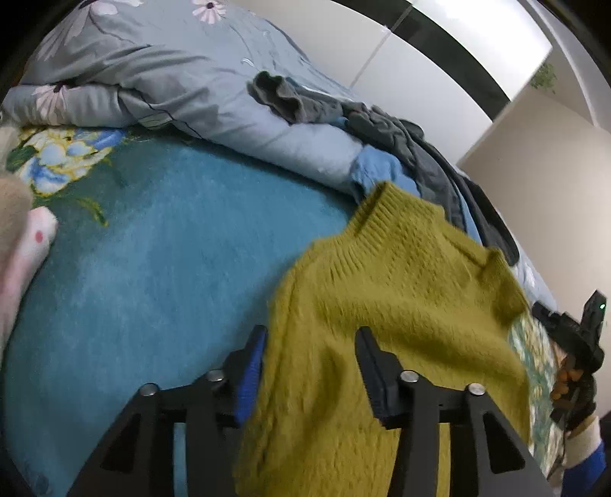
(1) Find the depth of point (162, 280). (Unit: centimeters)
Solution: Looks like 13.8 centimeters.
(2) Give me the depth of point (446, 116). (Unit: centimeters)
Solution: Estimated at 118.4 centimeters.
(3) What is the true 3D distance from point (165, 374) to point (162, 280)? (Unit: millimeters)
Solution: Around 64 millimeters.
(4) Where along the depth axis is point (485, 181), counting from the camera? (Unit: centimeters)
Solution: Depth: 222.3 centimeters.
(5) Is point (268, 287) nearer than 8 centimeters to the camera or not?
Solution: no
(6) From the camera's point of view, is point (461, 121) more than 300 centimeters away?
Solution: no
